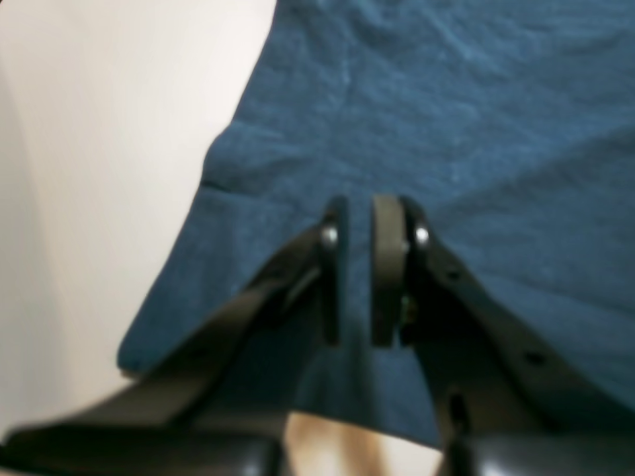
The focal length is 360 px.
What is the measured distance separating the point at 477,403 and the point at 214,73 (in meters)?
0.199

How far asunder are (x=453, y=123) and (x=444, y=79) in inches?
1.06

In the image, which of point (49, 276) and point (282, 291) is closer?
point (282, 291)

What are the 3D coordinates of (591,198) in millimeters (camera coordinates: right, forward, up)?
(136, 162, 20)

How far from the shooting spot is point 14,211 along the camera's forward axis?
0.194 metres

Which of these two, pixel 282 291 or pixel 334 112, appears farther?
pixel 334 112

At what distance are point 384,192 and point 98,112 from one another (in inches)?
6.05

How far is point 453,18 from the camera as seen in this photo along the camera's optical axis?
0.636 feet

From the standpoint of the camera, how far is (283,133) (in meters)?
0.188

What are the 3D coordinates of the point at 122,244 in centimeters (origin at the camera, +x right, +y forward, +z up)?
(-9.2, 18.4, -0.3)

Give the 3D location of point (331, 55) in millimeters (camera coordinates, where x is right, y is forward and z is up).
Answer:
(8, 196, 99)

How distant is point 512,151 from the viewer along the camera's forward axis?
0.567 feet

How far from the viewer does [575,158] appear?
0.168 metres

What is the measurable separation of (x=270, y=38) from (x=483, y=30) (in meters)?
0.119

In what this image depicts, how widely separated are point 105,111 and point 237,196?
0.280 ft

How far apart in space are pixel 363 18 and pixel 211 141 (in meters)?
0.107

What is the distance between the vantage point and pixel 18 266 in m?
0.188

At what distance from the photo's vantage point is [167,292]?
0.175 meters

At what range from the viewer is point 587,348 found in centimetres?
14.6

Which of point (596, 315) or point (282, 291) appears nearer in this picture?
point (282, 291)

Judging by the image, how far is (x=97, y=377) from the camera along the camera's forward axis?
17.1 centimetres
